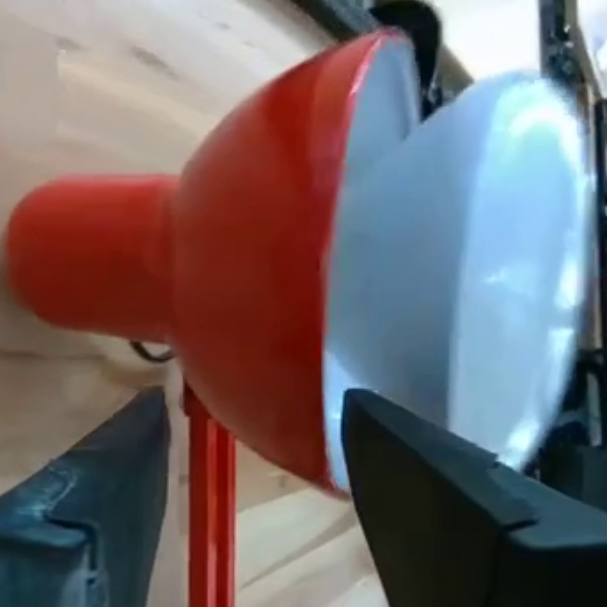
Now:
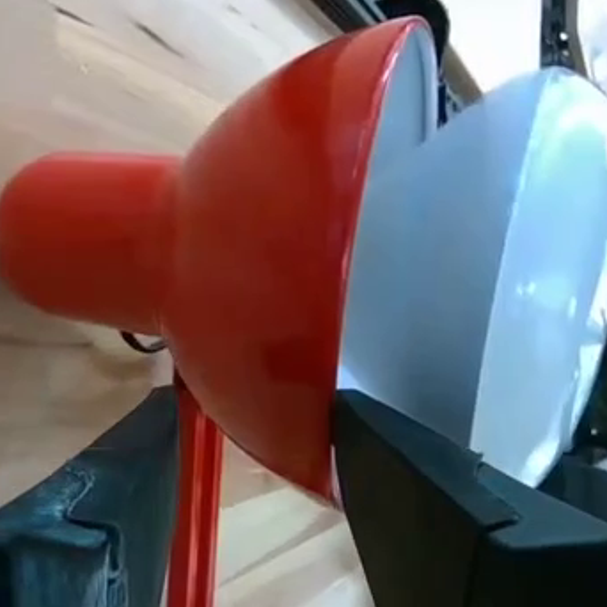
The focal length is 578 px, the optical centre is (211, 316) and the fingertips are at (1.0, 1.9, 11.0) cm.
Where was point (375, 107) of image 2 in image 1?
[348, 116]
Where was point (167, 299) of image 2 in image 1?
[169, 306]
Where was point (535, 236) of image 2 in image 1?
[500, 229]
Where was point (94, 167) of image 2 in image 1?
[97, 187]
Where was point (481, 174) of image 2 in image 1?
[446, 173]
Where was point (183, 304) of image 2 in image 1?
[183, 310]
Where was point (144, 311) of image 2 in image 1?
[147, 319]
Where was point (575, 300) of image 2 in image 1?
[542, 287]
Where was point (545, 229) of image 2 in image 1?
[510, 221]
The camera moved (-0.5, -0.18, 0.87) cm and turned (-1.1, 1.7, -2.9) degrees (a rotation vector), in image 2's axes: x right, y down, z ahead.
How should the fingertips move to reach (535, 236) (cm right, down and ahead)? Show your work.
In image 1: (500, 229)
Lens distortion: small
Corrected for the turn = (500, 229) rotated by (1.1, -1.7, 2.9) degrees = (484, 233)
Parallax in x = 484 − 535 = -51 px
Pixels from centre = 484 − 211 = 273 px
Depth = (focal length × move right − pixels from centre × move ahead) / parallax = (578 × (-0.5) − 273 × 0.87) / (-51) = (-289 − 237.51) / (-51) = -526.51 / (-51) = 10.3 cm
Right of the camera = (x − centre x) × depth / focal length = (535 − 211) × 10.3 / 578 = 5.8 cm
Down from the camera = (y − centre y) × depth / focal length = (236 − 316) × 10.3 / 578 = -1.4 cm
Offset = (right, down, depth) − fingertips = (5.8, -1.4, 10.3) − (1.0, 1.9, 11.0) = (4.8, -3.3, -0.7) cm
Would closing now pinch that exact spot? no
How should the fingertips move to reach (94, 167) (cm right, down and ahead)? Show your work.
In image 1: (97, 187)
Lens distortion: small
Corrected for the turn = (97, 187) rotated by (1.1, -1.7, 2.9) degrees = (86, 168)
Parallax in x = 86 − 94 = -8 px, too small to triangulate
Depth by eye ≈ 17.7 cm
Right of the camera = (x − centre x) × depth / focal length = (94 − 211) × 17.7 / 578 = -3.6 cm
Down from the camera = (y − centre y) × depth / focal length = (167 − 316) × 17.7 / 578 = -4.6 cm
Offset = (right, down, depth) − fingertips = (-3.6, -4.6, 17.7) − (1.0, 1.9, 11.0) = (-4.6, -6.5, 6.7) cm
Would closing now pinch that exact spot? no
